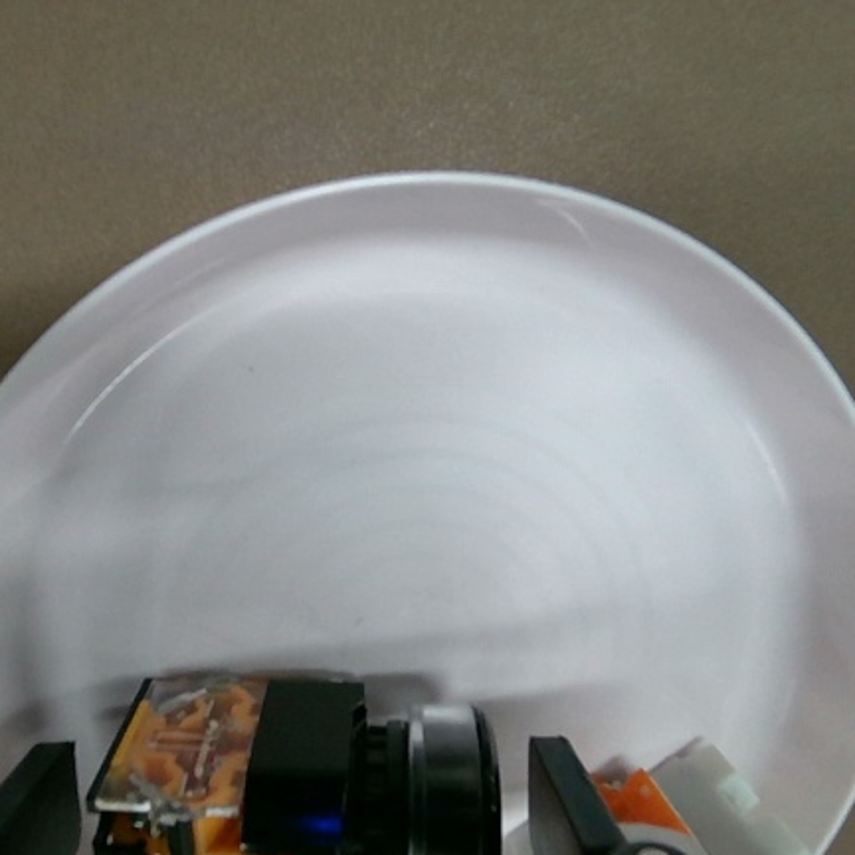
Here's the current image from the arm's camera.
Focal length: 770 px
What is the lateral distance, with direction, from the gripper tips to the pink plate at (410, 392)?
About 2.1 centimetres to the right, I think.
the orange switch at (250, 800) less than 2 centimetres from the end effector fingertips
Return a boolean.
False
